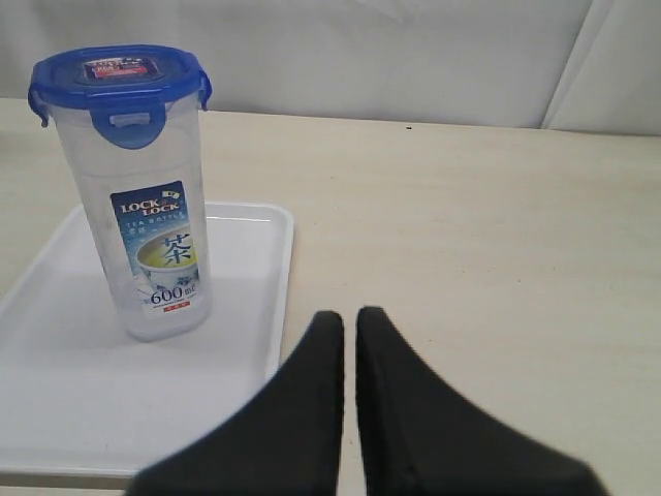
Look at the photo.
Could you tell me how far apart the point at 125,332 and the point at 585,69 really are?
Approx. 59.7 centimetres
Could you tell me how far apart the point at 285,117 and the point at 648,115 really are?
Approx. 47.3 centimetres
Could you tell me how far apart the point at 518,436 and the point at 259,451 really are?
Approx. 3.2 centimetres
